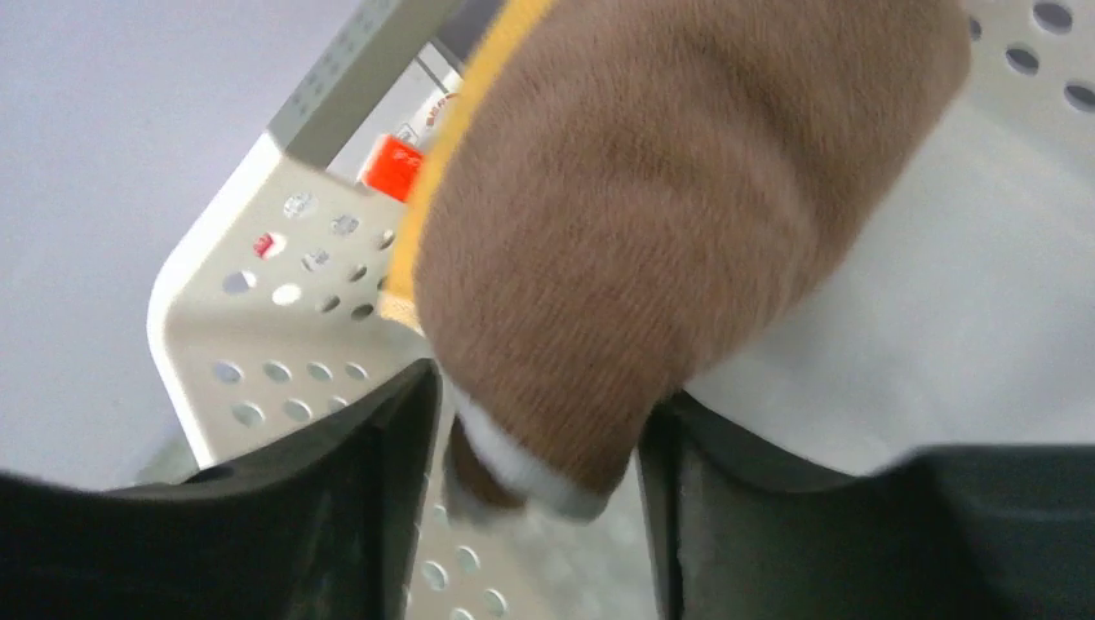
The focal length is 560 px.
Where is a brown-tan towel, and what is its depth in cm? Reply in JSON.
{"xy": [647, 233], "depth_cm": 11.1}
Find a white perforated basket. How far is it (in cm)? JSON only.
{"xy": [247, 336], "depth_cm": 16.6}
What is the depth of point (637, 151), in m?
0.113
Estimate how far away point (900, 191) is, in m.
0.148
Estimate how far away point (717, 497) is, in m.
0.070
